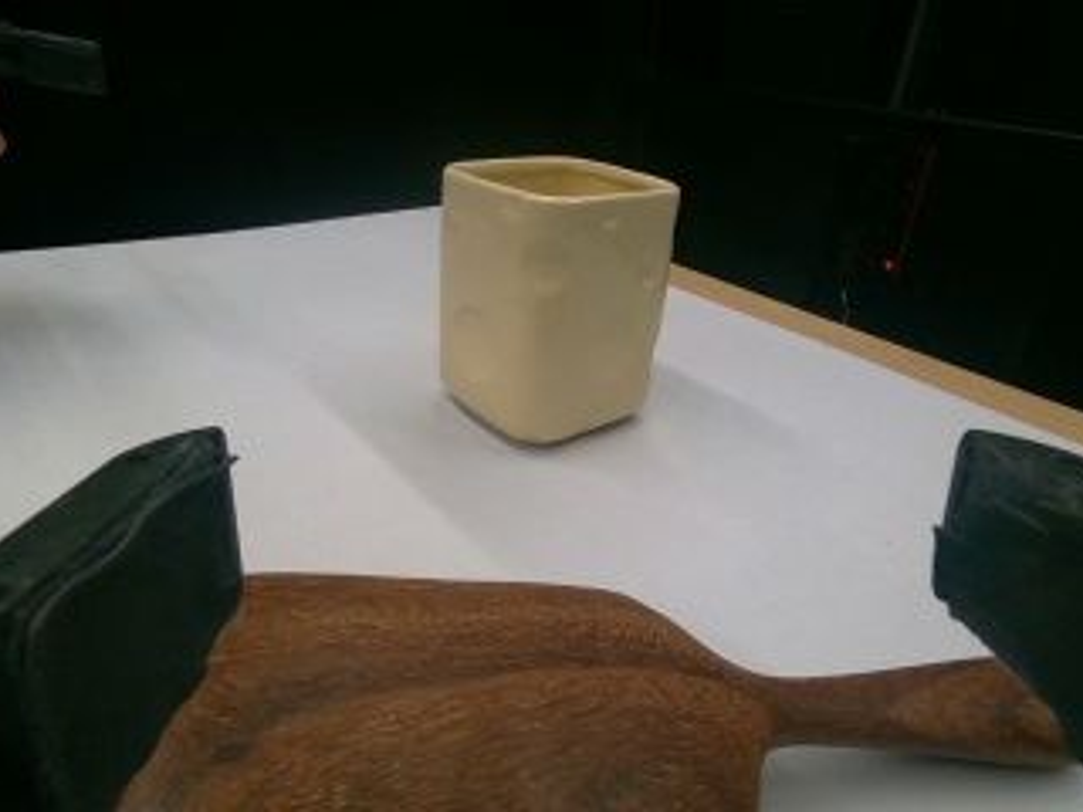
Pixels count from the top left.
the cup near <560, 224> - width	9.6 cm
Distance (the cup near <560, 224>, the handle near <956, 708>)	19.4 cm
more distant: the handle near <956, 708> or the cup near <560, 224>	the cup
